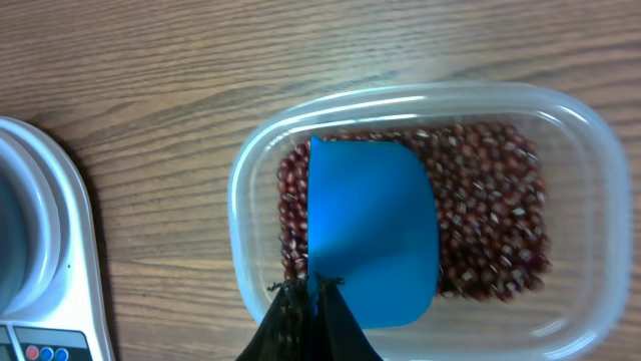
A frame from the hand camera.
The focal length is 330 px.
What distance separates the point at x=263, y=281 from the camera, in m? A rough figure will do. 0.16 m.
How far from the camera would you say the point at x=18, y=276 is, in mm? 208 mm.
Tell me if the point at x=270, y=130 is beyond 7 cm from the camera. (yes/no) Yes.
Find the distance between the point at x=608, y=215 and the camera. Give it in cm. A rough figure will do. 18 cm.
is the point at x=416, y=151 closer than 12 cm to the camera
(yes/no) No.
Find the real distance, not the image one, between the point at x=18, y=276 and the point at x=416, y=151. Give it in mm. 259 mm.
